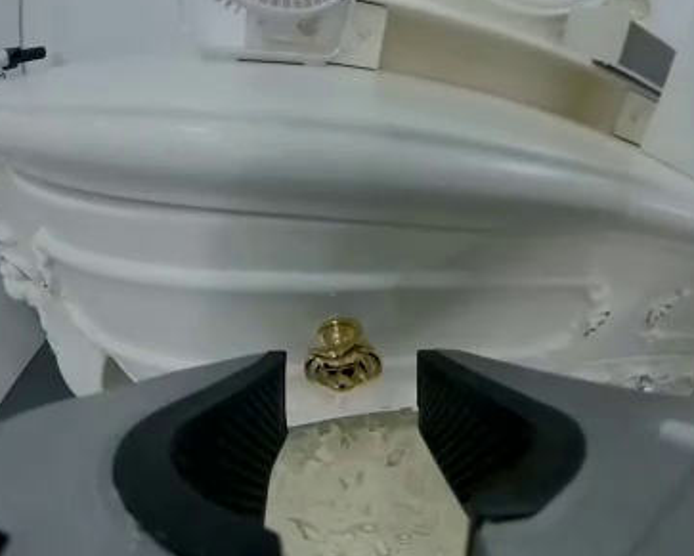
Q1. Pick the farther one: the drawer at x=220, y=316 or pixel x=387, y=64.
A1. Pixel x=387, y=64.

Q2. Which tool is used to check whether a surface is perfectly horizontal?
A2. A spirit level

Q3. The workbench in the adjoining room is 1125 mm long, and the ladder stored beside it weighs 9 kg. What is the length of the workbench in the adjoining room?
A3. The workbench in the adjoining room is 1125 mm long.

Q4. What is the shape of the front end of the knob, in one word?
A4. Round

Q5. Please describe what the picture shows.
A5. The picture shows a gripper with two black fingers in front of an ornate white piece of furniture that has a gold-coloured knob, with several items resting on top.

